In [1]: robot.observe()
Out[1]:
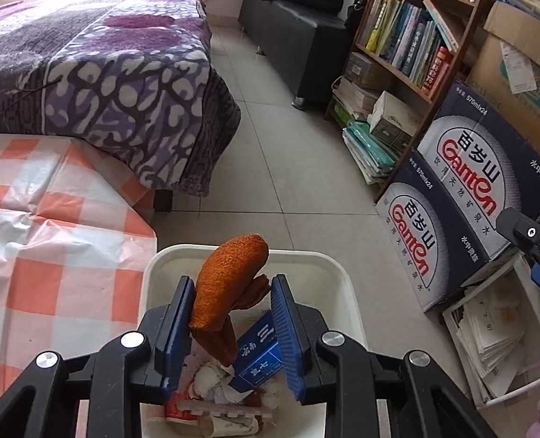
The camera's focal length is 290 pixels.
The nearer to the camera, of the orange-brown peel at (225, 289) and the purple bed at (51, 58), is the orange-brown peel.
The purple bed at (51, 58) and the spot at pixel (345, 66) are 975 mm apart.
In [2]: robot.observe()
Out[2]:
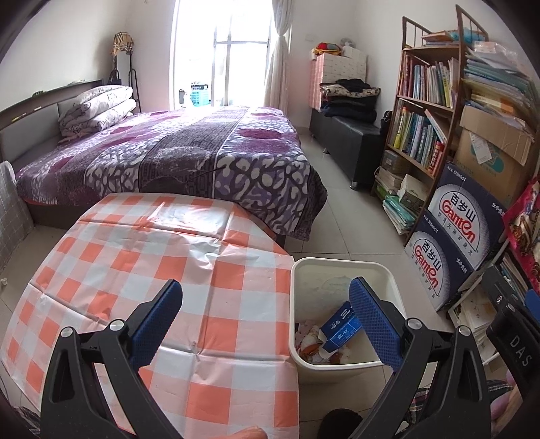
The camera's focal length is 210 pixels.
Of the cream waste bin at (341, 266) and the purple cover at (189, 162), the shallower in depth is the cream waste bin.
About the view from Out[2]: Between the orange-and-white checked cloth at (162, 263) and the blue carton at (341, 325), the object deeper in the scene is the blue carton.
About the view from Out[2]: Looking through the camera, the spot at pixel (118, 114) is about 1293 mm away.
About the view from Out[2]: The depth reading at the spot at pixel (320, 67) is 1565 mm.
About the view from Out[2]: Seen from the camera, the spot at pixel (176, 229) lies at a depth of 428 mm.
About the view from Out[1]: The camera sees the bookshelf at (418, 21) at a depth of 656 mm.
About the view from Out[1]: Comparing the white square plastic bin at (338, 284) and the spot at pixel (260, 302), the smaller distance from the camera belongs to the white square plastic bin at (338, 284).
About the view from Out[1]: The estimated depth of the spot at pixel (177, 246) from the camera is 284 mm.
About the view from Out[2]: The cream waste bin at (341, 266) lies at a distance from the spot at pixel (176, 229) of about 360 mm.
